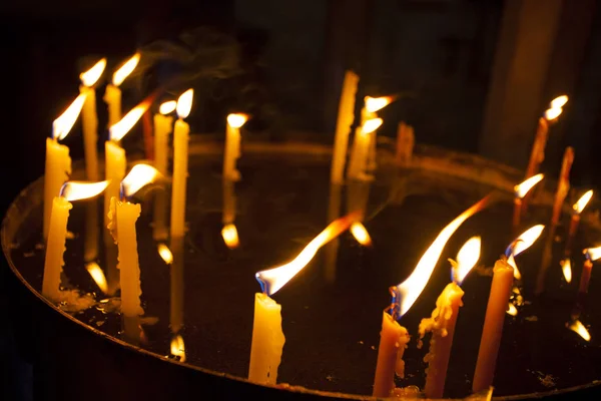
Whats the length of the candle flame at 431,261
A rough figure will do. Say it as you would aloud.
Answer: nine centimetres
camera to the candle flame at 431,261 distance pls
A rough figure will do. Say it as you would aloud.
Answer: sixty-seven centimetres
Tell me the actual length of the lit candle at 407,301. A rough figure will do. Say it as you would aloud.
Answer: fourteen centimetres
Estimate the distance from the camera to the lit candle at 407,301. A rough figure will do. Say it as you would aloud.
Answer: sixty-four centimetres
